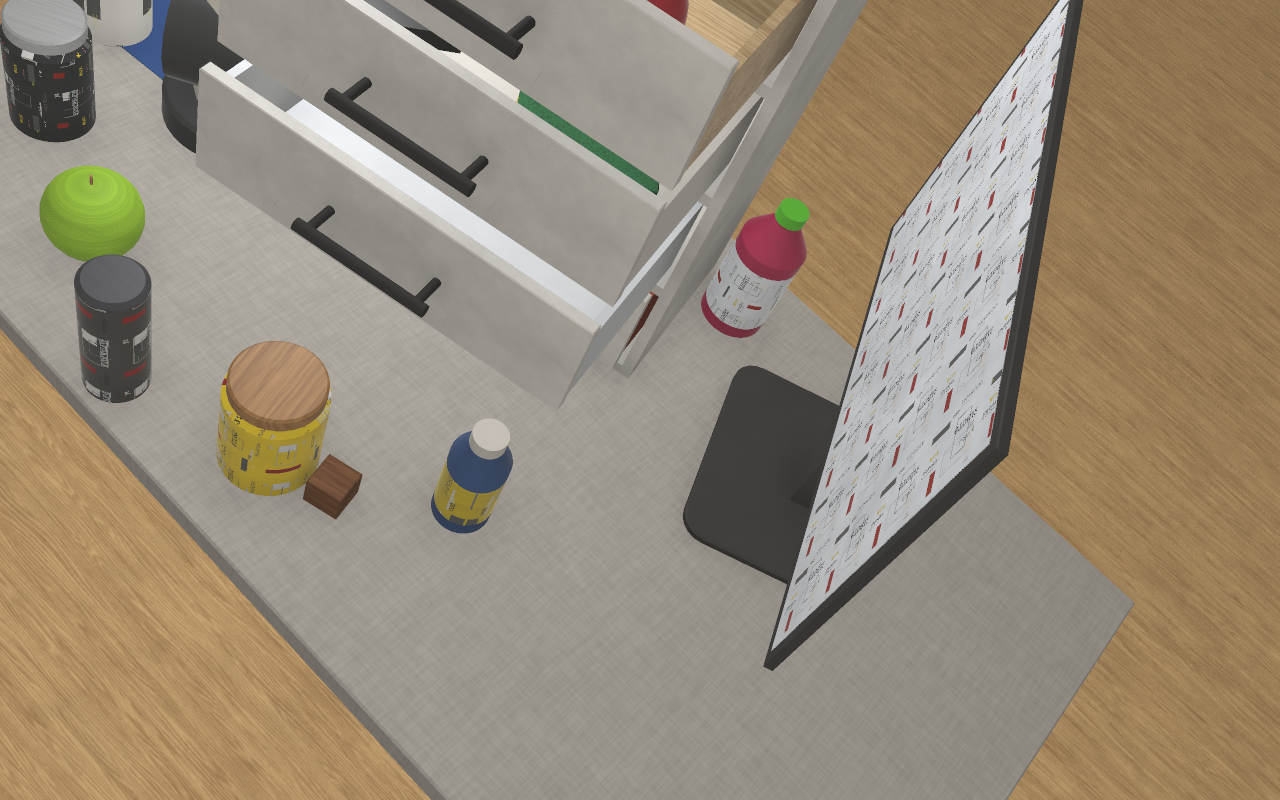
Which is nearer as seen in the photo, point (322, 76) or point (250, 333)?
point (322, 76)

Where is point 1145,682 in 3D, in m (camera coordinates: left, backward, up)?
(-0.934, -2.242, -0.522)

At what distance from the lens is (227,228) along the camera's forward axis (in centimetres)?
112.5

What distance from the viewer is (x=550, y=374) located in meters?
0.94

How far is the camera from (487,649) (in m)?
0.98

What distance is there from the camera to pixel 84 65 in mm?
1064

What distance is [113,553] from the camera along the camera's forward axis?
1765 millimetres

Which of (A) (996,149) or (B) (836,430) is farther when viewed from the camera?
(B) (836,430)

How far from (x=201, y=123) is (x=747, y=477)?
566mm

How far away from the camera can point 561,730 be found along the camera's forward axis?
96.3cm

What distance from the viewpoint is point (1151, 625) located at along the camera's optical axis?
2.32 meters

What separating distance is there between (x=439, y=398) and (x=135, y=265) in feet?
0.94

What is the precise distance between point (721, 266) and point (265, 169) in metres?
0.47

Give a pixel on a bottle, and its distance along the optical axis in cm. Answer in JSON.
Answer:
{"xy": [473, 477], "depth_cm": 96.1}

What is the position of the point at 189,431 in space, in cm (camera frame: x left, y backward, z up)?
(37.2, -100.2, -2.6)

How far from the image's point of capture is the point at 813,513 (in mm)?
990

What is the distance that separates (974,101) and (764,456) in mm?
2220

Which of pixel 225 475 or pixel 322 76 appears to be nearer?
pixel 322 76
